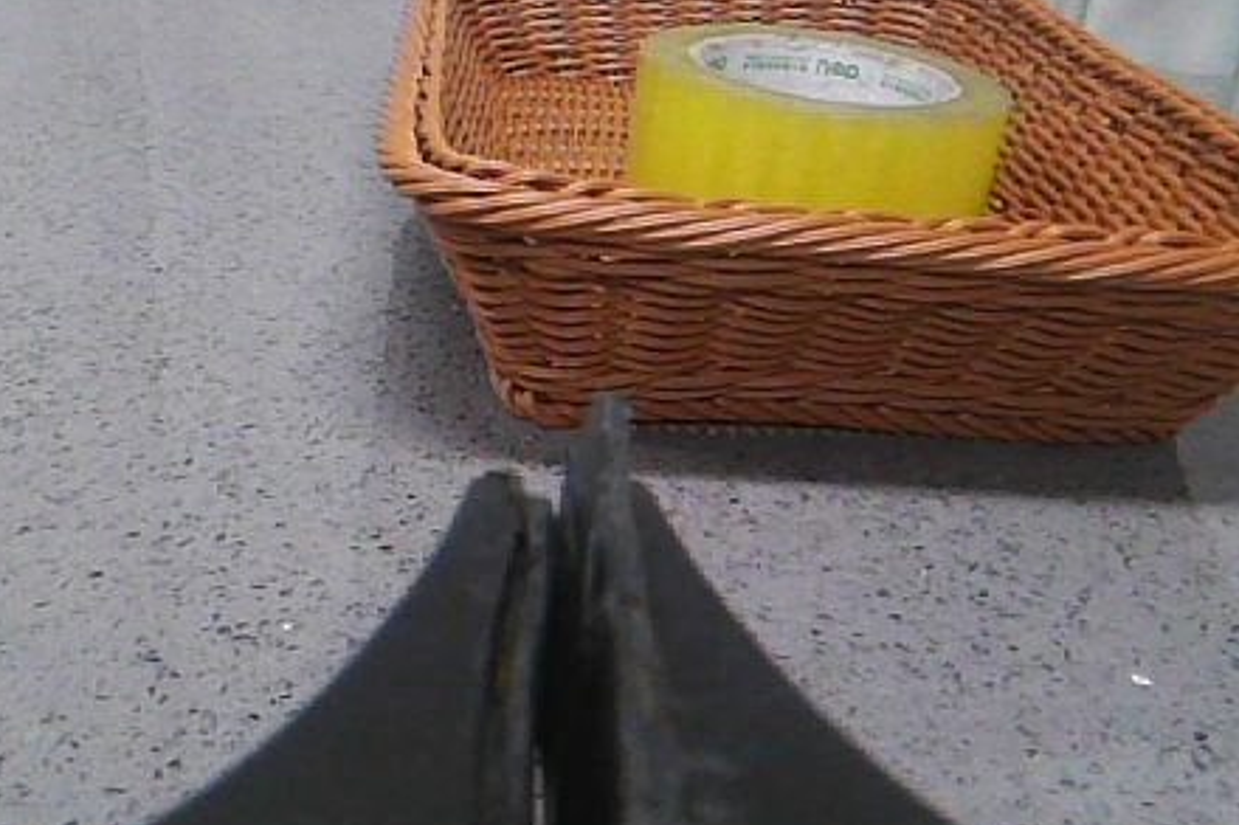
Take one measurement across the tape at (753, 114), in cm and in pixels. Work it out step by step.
Real size ≈ 10.4 cm
Opposite edges: (635, 101), (1000, 133)
Apparent size = √((1000 - 635)² + (133 - 101)²) = 366 px
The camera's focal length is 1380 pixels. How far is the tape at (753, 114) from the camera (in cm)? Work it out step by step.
Depth = focal length · real size / apparent size = 1380 · 10.4 / 366 = 39.2 cm
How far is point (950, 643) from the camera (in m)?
0.27
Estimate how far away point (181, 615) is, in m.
0.25
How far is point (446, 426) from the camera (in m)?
0.32
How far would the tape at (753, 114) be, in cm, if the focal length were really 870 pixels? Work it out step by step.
Depth = focal length · real size / apparent size = 870 · 10.4 / 366 = 24.7 cm
